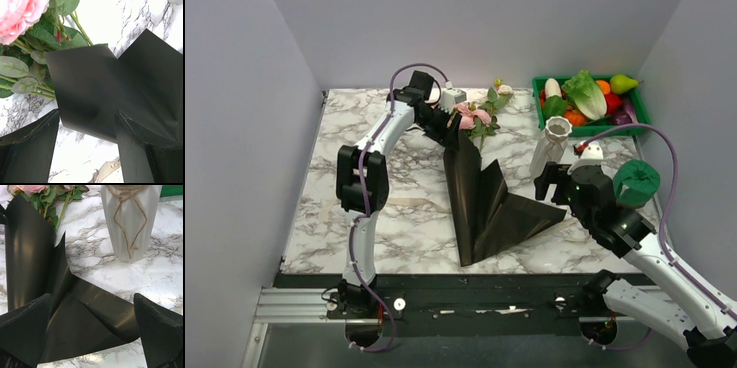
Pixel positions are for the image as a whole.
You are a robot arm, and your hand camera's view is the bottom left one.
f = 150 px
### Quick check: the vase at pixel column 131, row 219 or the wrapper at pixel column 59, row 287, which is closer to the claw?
vase

